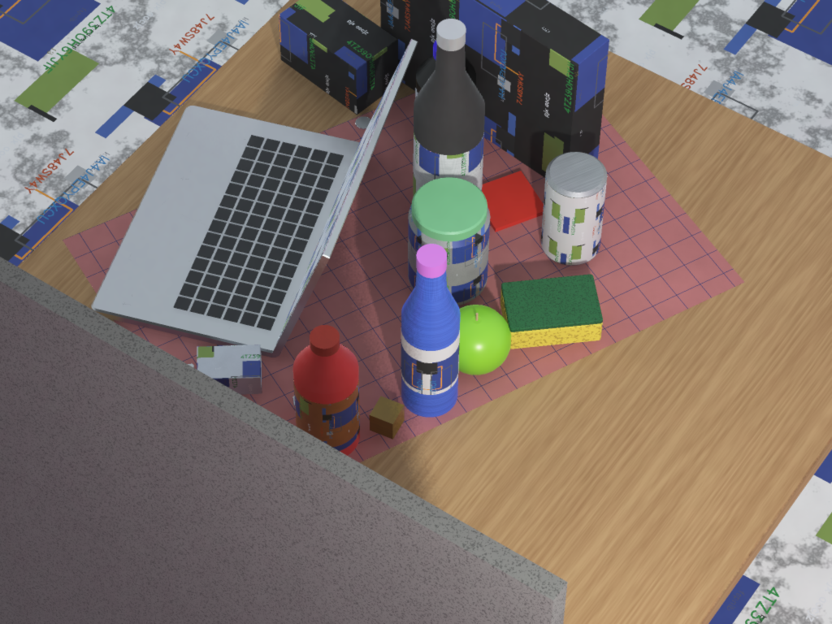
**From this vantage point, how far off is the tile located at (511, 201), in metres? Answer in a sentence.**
I'd say 2.72 m.

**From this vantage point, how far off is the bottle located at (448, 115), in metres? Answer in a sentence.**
I'd say 2.53 m.

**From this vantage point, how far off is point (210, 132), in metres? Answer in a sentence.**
I'd say 2.78 m.

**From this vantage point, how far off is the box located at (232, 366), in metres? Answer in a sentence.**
I'd say 2.55 m.

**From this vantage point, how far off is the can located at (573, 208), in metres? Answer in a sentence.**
I'd say 2.59 m.

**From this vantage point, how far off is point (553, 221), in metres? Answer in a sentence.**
I'd say 2.62 m.

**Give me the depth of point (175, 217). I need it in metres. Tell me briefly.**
2.70 m, roughly.

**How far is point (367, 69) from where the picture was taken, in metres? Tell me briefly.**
Roughly 2.77 m.

